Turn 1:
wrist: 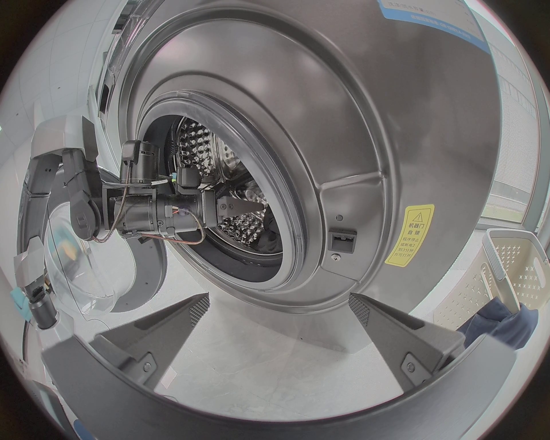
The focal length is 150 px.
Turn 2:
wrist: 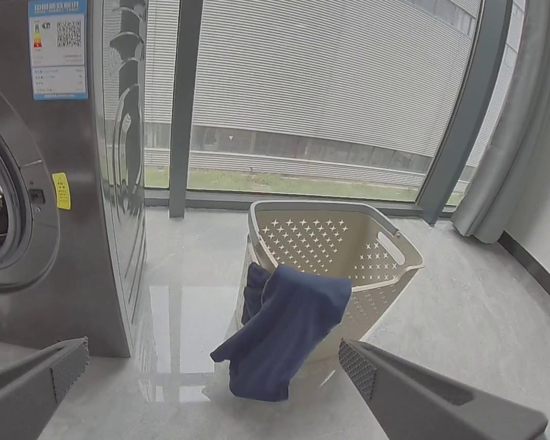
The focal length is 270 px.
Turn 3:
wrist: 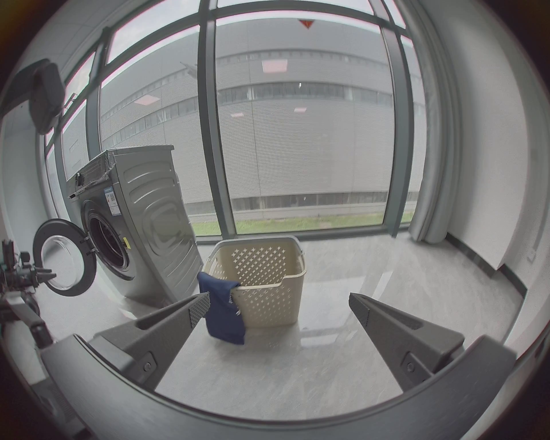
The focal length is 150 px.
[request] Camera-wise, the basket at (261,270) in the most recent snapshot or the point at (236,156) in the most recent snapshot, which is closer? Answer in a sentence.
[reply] Checking the basket at (261,270) in the most recent snapshot against the point at (236,156) in the most recent snapshot, the one with less depth is the basket at (261,270) in the most recent snapshot.
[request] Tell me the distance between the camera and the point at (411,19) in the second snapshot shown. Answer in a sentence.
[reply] The point at (411,19) in the second snapshot shown is at a depth of 1038 mm.
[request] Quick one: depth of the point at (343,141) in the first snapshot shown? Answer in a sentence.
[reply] The range from the camera to the point at (343,141) in the first snapshot shown is 68 mm.
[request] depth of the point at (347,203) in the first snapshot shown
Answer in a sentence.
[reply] The camera is separated from the point at (347,203) in the first snapshot shown by 89 mm.
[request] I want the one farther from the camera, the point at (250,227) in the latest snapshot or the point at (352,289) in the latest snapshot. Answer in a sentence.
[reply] For the point at (250,227) in the latest snapshot versus the point at (352,289) in the latest snapshot, the deeper object is the point at (250,227) in the latest snapshot.
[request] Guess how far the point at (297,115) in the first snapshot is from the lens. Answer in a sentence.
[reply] The distance between the lens and the point at (297,115) in the first snapshot is 72 mm.
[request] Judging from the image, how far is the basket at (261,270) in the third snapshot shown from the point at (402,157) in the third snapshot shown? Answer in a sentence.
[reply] The actual distance between the basket at (261,270) in the third snapshot shown and the point at (402,157) in the third snapshot shown is close to 1384 mm.
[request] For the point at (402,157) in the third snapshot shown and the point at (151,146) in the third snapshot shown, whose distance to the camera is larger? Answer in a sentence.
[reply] Of the point at (402,157) in the third snapshot shown and the point at (151,146) in the third snapshot shown, the more remote from the camera is the point at (402,157) in the third snapshot shown.
